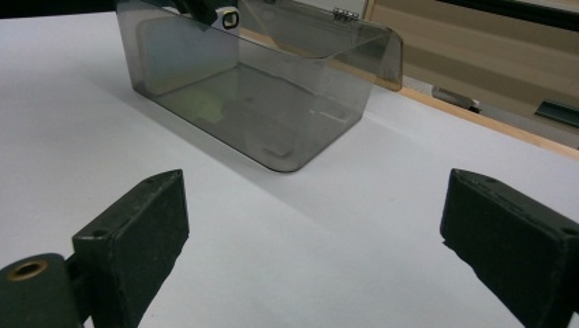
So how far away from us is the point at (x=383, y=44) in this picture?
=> 10.8 inches.
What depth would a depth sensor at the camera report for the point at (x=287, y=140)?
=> 9.1 inches.
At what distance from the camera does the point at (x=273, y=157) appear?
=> 9.6 inches.
